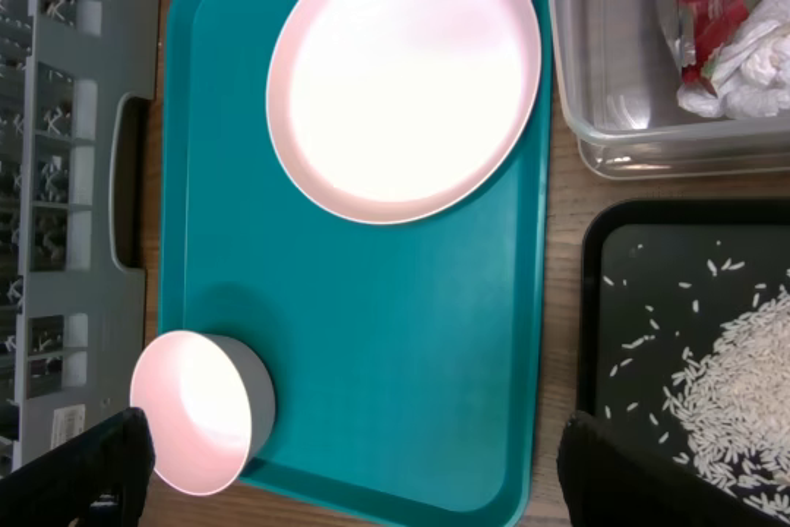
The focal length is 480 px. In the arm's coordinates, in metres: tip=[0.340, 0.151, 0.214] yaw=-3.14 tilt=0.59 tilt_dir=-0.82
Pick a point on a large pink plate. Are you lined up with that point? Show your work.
Large pink plate: at (404, 75)
Going straight down, the gripper lands at: (502, 315)
Offset right in the image: about -0.064 m
Offset up in the image: about 0.156 m
Image right, in the arm's axes = (cos(yaw), sin(yaw)) = (cos(-3.14), sin(-3.14)) = (-1.000, -0.002)
Image up, in the arm's axes = (-sin(yaw), cos(yaw)) = (0.002, -1.000)
Move = offset right * image right + offset up * image up = -0.064 * (-1.000, -0.002) + 0.156 * (0.002, -1.000) = (0.064, -0.156) m
New position = tip + move = (0.340, 0.151) + (0.064, -0.156) = (0.404, -0.005) m
Length of the move = sqrt(0.064^2 + (-0.156)^2) = 0.169 m
Lined up (within 0.02 m)? 0.169 >= 0.02, so no
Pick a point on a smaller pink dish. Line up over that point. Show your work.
Smaller pink dish: at (202, 393)
Going straight down, the gripper lands at: (502, 315)
Offset right in the image: about -0.235 m
Offset up in the image: about -0.077 m
Image right, in the arm's axes = (cos(yaw), sin(yaw)) = (cos(-3.14), sin(-3.14)) = (-1.000, -0.002)
Image up, in the arm's axes = (-sin(yaw), cos(yaw)) = (0.002, -1.000)
Move = offset right * image right + offset up * image up = -0.235 * (-1.000, -0.002) + (-0.077) * (0.002, -1.000) = (0.235, 0.077) m
New position = tip + move = (0.340, 0.151) + (0.235, 0.077) = (0.575, 0.228) m
Length of the move = sqrt(0.235^2 + 0.077^2) = 0.247 m
Already lined up (within 0.02 m)? 0.247 >= 0.02, so no
